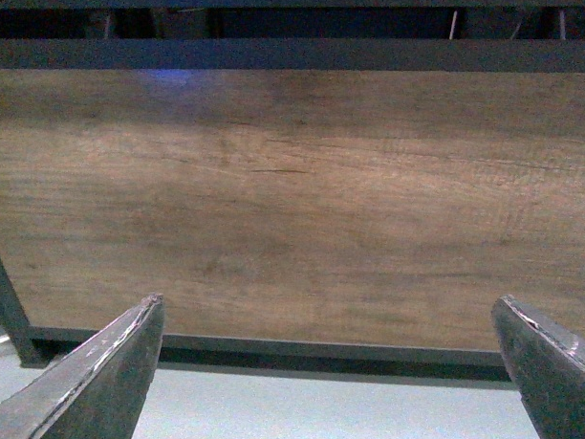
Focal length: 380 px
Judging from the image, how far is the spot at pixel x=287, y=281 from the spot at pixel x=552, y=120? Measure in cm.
38.7
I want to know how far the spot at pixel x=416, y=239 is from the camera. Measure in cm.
50.8
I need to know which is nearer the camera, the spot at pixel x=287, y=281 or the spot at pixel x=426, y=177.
spot at pixel x=426, y=177
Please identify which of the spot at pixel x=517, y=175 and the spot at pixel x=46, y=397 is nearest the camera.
spot at pixel x=46, y=397
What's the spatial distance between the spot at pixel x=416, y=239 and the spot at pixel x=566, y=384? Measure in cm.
44.6
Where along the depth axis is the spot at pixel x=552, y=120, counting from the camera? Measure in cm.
42.2
